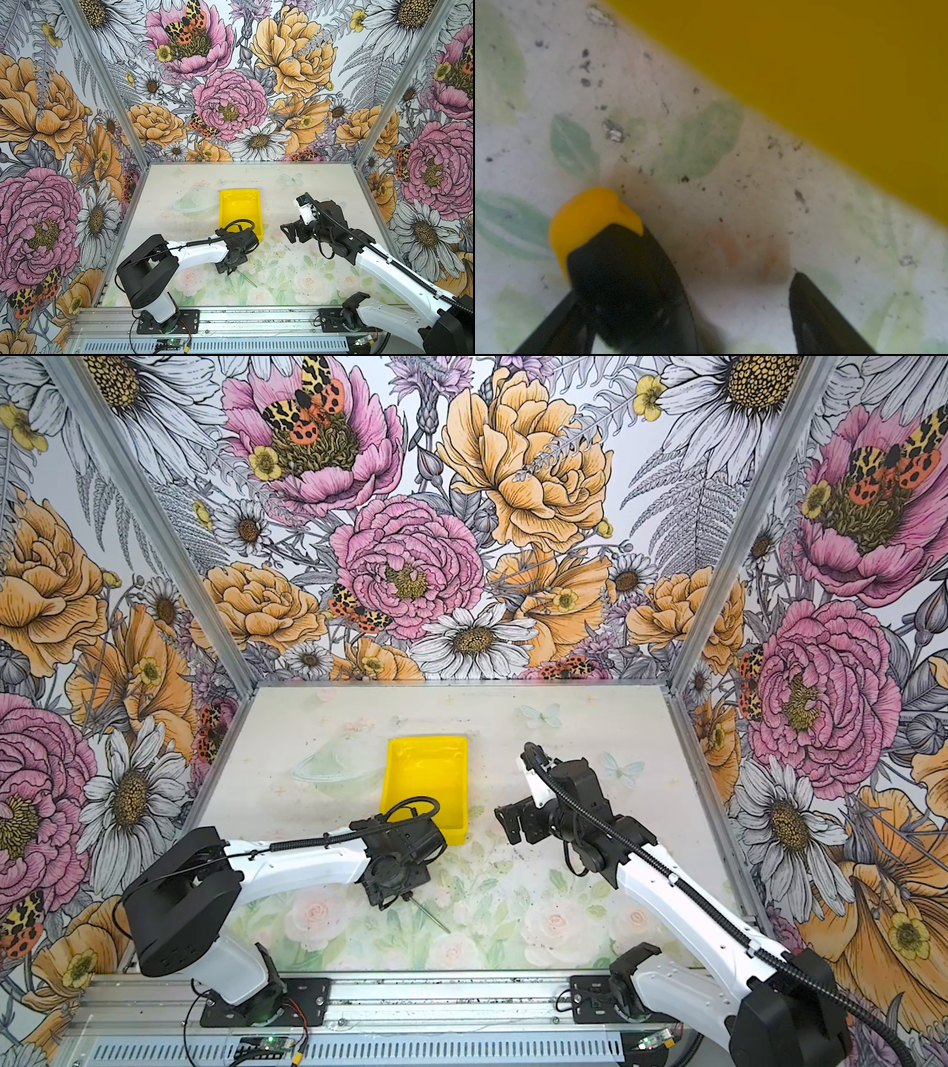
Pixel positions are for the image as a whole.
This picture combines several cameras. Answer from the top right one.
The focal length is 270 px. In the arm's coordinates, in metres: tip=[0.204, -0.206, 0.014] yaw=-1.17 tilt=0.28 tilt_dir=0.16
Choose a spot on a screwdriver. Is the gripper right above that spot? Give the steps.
Screwdriver: pixel (628, 280)
Going straight down, the gripper lands at: (693, 278)
Offset right in the picture ≈ -0.020 m
Offset up in the picture ≈ 0.017 m
Picture right, in the arm's axes = (cos(yaw), sin(yaw)) = (cos(-1.17), sin(-1.17)) = (0.390, -0.921)
Picture up, in the arm's axes = (-sin(yaw), cos(yaw)) = (0.921, 0.390)
Move = offset right × picture right + offset up × picture up = -0.020 × (0.390, -0.921) + 0.017 × (0.921, 0.390) = (0.008, 0.025) m
Target = tip + move = (0.204, -0.206) + (0.008, 0.025) = (0.212, -0.181) m
Length of the move = √(0.008² + 0.025²) = 0.026 m
Lined up (within 0.02 m)? 0.026 ≥ 0.02, so no
